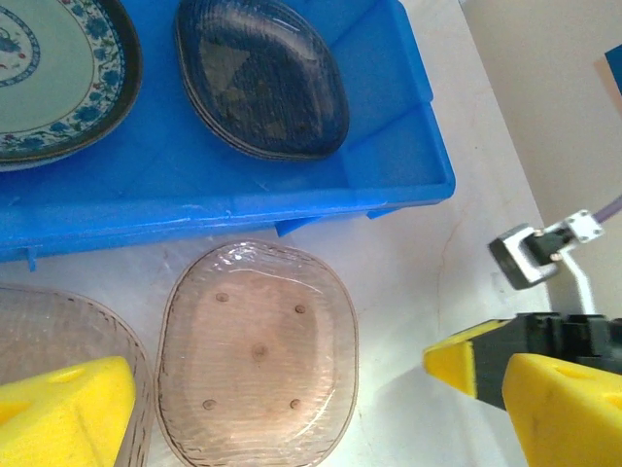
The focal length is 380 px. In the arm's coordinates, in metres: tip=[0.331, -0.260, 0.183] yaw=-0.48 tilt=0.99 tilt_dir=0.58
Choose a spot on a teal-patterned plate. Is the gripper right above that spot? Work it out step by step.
Teal-patterned plate: pixel (49, 79)
Spot straight below the gripper: (151, 380)
Error right in the picture ≈ -0.081 m
Error up in the picture ≈ 0.156 m
Picture right, in the arm's axes = (cos(yaw), sin(yaw)) = (cos(-0.48), sin(-0.48)) = (0.887, -0.462)
Picture up, in the arm's axes = (-sin(yaw), cos(yaw)) = (0.462, 0.887)
Move = error right * picture right + error up * picture up = -0.081 * (0.887, -0.462) + 0.156 * (0.462, 0.887) = (0.000, 0.176) m
Goal = tip + move = (0.331, -0.260) + (0.000, 0.176) = (0.331, -0.084) m
Length of the move = sqrt(0.000^2 + 0.176^2) = 0.176 m
Lined up (within 0.02 m)? 0.176 >= 0.02, so no
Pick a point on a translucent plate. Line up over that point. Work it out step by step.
Translucent plate: pixel (258, 351)
Spot straight below the gripper: (151, 380)
Error right in the picture ≈ 0.068 m
Error up in the picture ≈ 0.019 m
Picture right, in the arm's axes = (cos(yaw), sin(yaw)) = (cos(-0.48), sin(-0.48)) = (0.887, -0.462)
Picture up, in the arm's axes = (-sin(yaw), cos(yaw)) = (0.462, 0.887)
Move = error right * picture right + error up * picture up = 0.068 * (0.887, -0.462) + 0.019 * (0.462, 0.887) = (0.069, -0.015) m
Goal = tip + move = (0.331, -0.260) + (0.069, -0.015) = (0.400, -0.275) m
Length of the move = sqrt(0.069^2 + (-0.015)^2) = 0.071 m
Lined up already (within 0.02 m)? 0.071 >= 0.02, so no
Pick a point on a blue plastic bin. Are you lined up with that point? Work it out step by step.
Blue plastic bin: pixel (389, 117)
Spot straight below the gripper: (151, 380)
Error right in the picture ≈ 0.137 m
Error up in the picture ≈ 0.194 m
Picture right, in the arm's axes = (cos(yaw), sin(yaw)) = (cos(-0.48), sin(-0.48)) = (0.887, -0.462)
Picture up, in the arm's axes = (-sin(yaw), cos(yaw)) = (0.462, 0.887)
Move = error right * picture right + error up * picture up = 0.137 * (0.887, -0.462) + 0.194 * (0.462, 0.887) = (0.211, 0.109) m
Goal = tip + move = (0.331, -0.260) + (0.211, 0.109) = (0.542, -0.151) m
Length of the move = sqrt(0.211^2 + 0.109^2) = 0.237 m
Lined up (within 0.02 m)? 0.237 >= 0.02, so no
